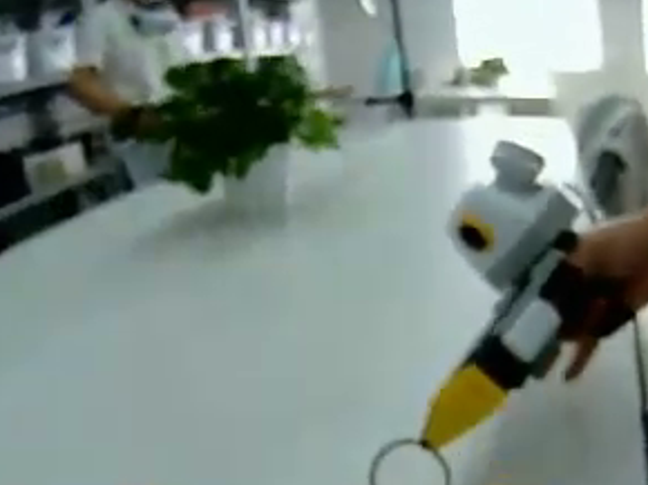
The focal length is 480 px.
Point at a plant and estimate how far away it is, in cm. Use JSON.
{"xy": [231, 112], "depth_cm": 76.0}
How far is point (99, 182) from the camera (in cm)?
272.9
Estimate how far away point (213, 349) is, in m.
0.48
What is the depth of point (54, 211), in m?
2.53
